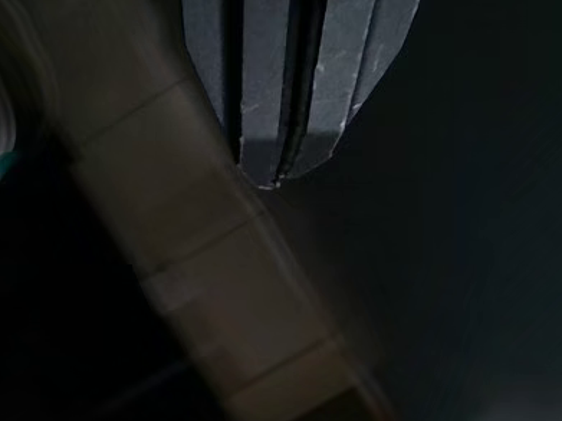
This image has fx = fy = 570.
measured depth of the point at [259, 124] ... 3.4 in
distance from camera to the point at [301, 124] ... 3.4 in
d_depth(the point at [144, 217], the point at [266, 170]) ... 29.3 in
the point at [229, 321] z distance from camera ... 33.0 in
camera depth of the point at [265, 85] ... 3.2 in
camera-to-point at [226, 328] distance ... 33.0 in
